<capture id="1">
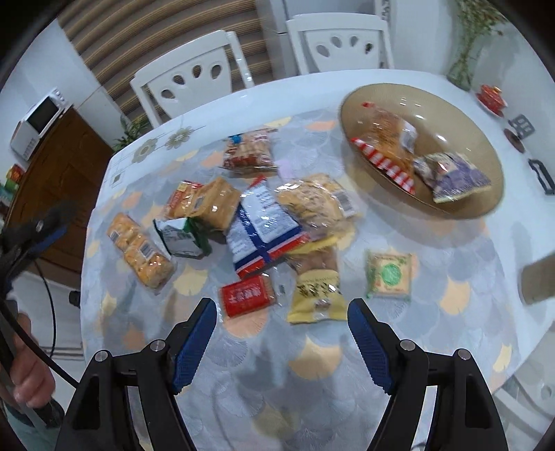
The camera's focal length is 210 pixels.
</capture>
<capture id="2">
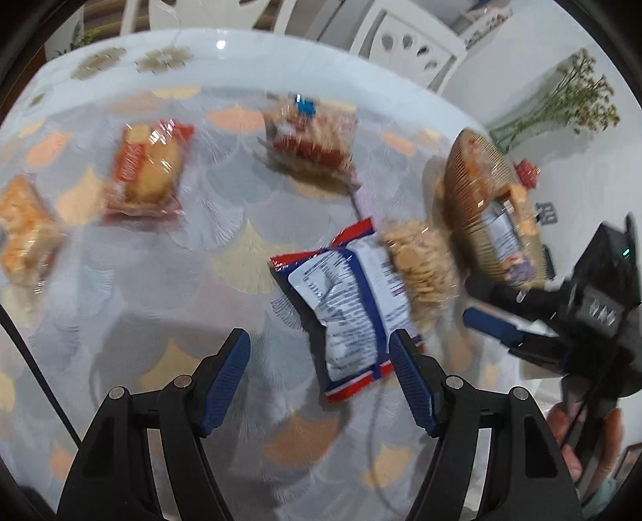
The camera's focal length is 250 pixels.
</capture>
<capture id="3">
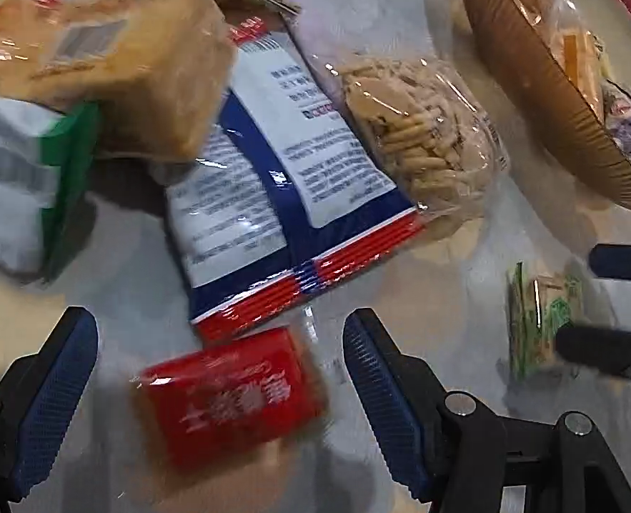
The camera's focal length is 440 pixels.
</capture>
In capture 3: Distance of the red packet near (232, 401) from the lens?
Approx. 13.6 cm
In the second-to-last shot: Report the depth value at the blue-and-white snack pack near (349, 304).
Approx. 15.0 cm
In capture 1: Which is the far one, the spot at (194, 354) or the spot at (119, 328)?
The spot at (119, 328)
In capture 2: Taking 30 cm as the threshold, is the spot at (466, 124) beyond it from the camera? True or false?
True
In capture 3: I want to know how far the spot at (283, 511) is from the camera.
Approx. 14.2 cm
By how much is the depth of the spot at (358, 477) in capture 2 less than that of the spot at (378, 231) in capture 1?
9.5 cm
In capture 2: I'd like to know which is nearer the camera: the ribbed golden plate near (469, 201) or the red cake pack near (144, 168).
The red cake pack
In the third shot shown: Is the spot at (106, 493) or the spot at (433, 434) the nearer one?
The spot at (433, 434)
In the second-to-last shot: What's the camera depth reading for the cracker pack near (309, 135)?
Approx. 16.5 cm
